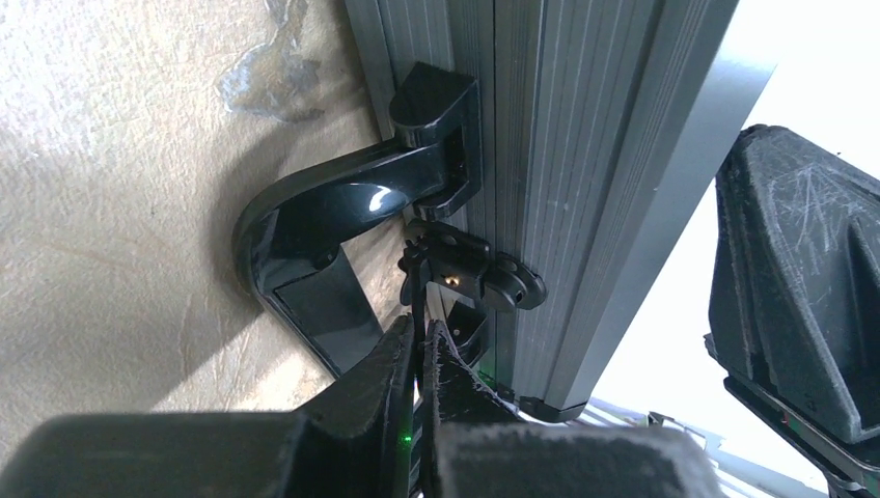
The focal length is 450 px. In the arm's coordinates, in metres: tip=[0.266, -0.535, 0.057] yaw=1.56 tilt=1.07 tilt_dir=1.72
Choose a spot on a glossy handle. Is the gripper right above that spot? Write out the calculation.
Glossy handle: pixel (311, 228)
Where the gripper would land: (374, 304)
Error right in the image: about -0.024 m
Error up in the image: about 0.050 m
Image right, in the arm's axes = (cos(yaw), sin(yaw)) = (cos(1.56), sin(1.56)) = (0.011, 1.000)
Image up, in the arm's axes = (-sin(yaw), cos(yaw)) = (-1.000, 0.011)
Move = error right * image right + error up * image up = -0.024 * (0.011, 1.000) + 0.050 * (-1.000, 0.011) = (-0.050, -0.023) m
New position = tip + move = (0.266, -0.535) + (-0.050, -0.023) = (0.216, -0.558) m
Length of the move = sqrt((-0.050)^2 + (-0.023)^2) = 0.055 m
Lined up (within 0.02 m)? 0.055 >= 0.02, so no
